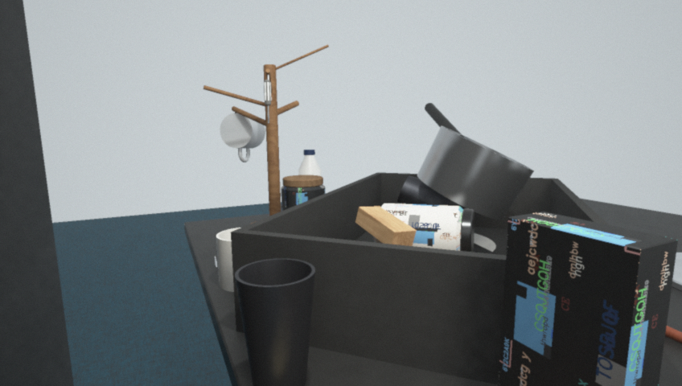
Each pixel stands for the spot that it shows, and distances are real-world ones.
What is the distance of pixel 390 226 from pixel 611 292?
1.016 ft

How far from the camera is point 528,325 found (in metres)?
0.29

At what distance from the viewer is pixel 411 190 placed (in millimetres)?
764

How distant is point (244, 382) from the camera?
377 mm

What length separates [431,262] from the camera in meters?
0.37

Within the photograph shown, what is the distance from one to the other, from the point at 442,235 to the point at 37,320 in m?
0.75

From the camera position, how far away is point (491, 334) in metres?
0.36

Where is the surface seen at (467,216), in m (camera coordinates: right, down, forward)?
(0.180, 0.034, 0.571)

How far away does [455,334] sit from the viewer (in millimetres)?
377

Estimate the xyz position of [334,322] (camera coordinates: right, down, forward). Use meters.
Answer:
(-0.007, 0.135, 0.422)

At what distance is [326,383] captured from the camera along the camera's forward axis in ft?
1.23

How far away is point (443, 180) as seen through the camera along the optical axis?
64.6 centimetres

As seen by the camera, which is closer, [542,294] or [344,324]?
[542,294]

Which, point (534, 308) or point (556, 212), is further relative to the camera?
point (556, 212)

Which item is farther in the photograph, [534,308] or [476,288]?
[476,288]

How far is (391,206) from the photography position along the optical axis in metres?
0.62

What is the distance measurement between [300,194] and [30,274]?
1.667 ft

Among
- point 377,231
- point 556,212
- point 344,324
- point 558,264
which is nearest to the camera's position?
point 558,264

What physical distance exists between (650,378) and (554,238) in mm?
98

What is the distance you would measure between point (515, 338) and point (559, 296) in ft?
0.18

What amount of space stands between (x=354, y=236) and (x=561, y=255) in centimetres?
56.9

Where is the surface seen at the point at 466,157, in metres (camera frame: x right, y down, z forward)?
(0.194, -0.056, 0.624)

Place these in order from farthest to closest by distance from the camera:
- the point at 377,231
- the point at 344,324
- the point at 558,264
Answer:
the point at 377,231
the point at 344,324
the point at 558,264
